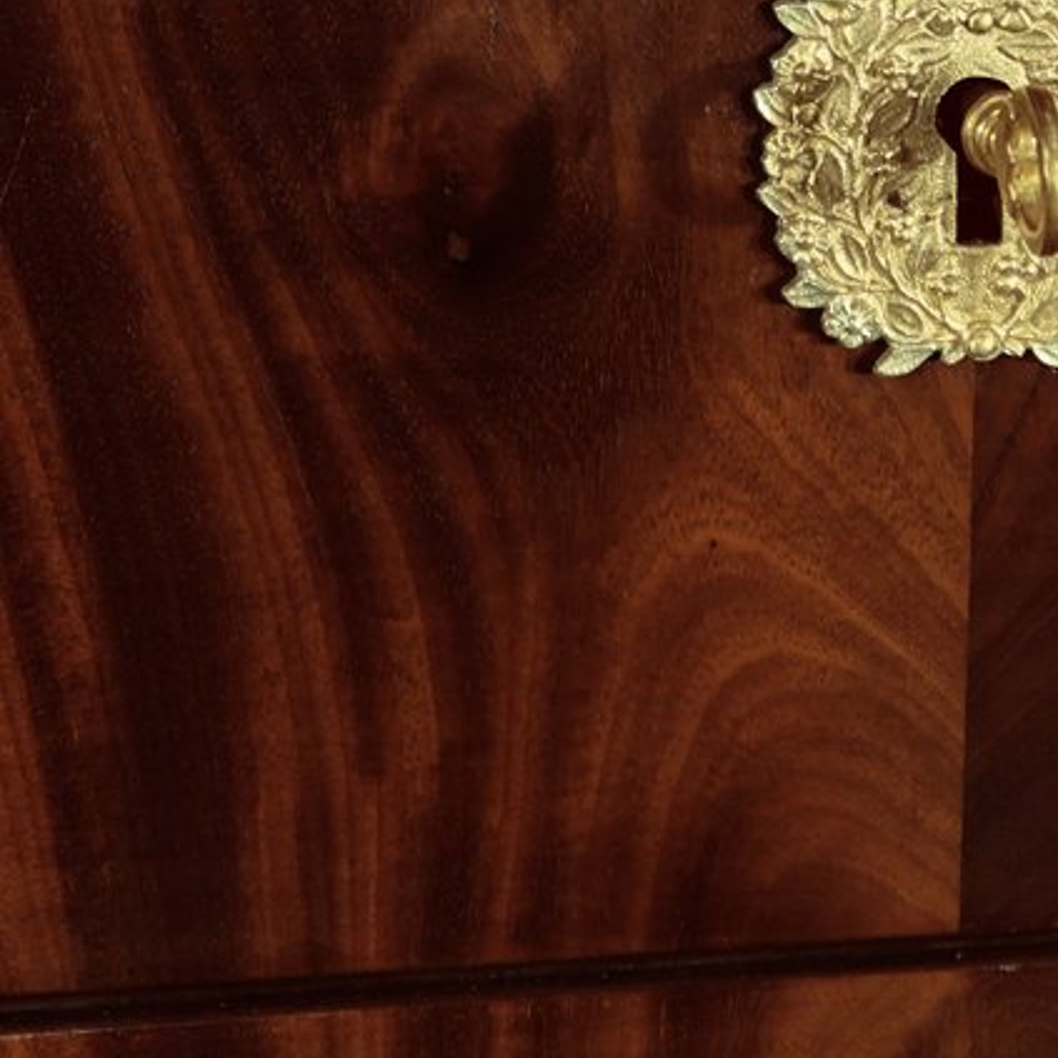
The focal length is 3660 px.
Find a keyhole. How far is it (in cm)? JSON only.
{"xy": [971, 178], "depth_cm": 46.2}
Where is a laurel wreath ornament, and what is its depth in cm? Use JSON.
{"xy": [906, 171], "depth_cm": 46.2}
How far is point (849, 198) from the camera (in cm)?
46.1
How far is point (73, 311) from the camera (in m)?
0.450
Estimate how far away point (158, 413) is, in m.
0.454
